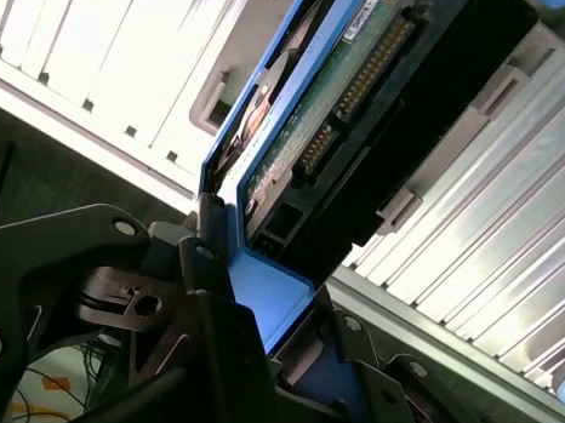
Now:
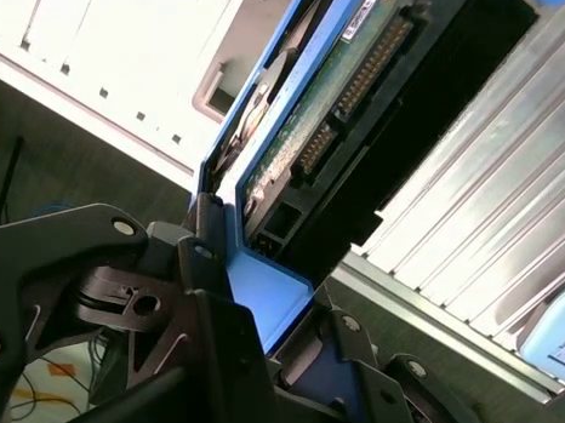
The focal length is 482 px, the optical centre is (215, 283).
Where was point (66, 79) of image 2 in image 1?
[45, 89]
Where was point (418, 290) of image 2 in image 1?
[443, 323]
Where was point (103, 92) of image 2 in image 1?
[88, 104]
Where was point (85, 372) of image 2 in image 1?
[80, 386]
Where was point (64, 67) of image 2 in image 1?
[43, 75]
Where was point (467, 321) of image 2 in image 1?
[496, 357]
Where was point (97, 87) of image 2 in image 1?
[81, 99]
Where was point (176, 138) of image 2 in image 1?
[171, 156]
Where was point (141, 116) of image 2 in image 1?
[132, 131]
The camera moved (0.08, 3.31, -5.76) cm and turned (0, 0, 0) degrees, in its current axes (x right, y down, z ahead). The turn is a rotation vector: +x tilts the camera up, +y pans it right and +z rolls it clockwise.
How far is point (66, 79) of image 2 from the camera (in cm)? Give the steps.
Match in image 1: (45, 89)
Lens distortion: small
Without the rotation = (45, 89) rotated by (0, 0, 0) degrees = (45, 89)
Shift in x = 45 - 66 = -21 px
Pixels from centre = 45 - 215 = -170 px
Depth = (focal length * move right - pixels from centre * move ahead) / shift = (482 * 0.08 - (-170) * (-5.76)) / (-21) = (38.56 - 979.2) / (-21) = -940.64 / (-21) = 44.8 cm
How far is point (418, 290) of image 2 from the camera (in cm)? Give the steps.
Match in image 1: (443, 323)
Lens distortion: small
Without the rotation = (443, 323) rotated by (0, 0, 0) degrees = (443, 323)
Shift in y = 323 - 290 = 33 px
Pixels from centre = 323 - 283 = 40 px
Depth = (focal length * move down - pixels from centre * move ahead) / shift = (482 * 3.31 - 40 * (-5.76)) / 33 = (1595.42 - (-230.4)) / 33 = 1825.82 / 33 = 55.3 cm
